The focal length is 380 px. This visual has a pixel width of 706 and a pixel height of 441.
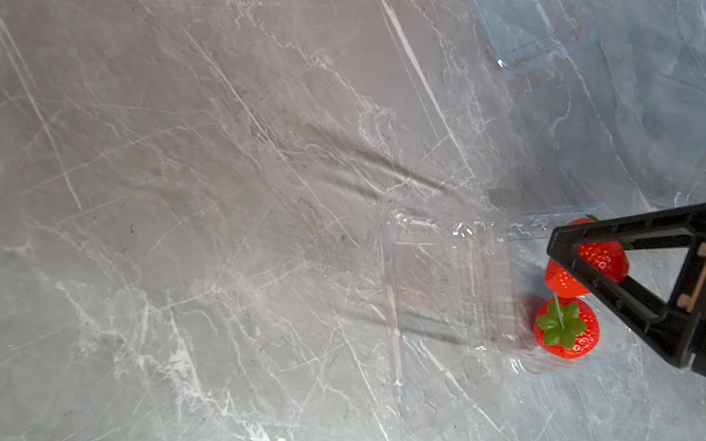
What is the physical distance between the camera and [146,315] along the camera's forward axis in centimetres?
20.0

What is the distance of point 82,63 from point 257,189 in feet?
0.349

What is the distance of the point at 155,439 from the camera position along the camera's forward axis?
0.191 metres

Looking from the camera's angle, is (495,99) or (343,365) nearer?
(343,365)

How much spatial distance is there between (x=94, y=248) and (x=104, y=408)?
7.6 centimetres

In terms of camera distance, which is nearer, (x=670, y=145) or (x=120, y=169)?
(x=120, y=169)

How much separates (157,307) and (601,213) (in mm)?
327

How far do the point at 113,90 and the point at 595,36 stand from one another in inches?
14.34

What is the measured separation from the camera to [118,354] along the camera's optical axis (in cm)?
19.3

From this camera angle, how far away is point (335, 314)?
230mm

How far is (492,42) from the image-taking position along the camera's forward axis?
30.0 cm

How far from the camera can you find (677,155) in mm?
346

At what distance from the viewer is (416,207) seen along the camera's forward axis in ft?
0.847

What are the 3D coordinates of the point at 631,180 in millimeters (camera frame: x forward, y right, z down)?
(324, 236, -31)

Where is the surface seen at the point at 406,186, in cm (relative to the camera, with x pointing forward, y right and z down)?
(25.9, 3.6, -2.0)

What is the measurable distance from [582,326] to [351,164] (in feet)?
0.583

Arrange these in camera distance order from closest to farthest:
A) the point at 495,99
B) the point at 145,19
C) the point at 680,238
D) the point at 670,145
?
1. the point at 680,238
2. the point at 145,19
3. the point at 495,99
4. the point at 670,145

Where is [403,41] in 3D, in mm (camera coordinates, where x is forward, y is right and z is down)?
(276, 35, -114)

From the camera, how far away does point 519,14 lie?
313 mm

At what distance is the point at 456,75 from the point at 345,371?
208 millimetres

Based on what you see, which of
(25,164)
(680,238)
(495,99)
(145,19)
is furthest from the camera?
(495,99)

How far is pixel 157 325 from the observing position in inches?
7.91

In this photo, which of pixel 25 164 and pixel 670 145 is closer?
pixel 25 164
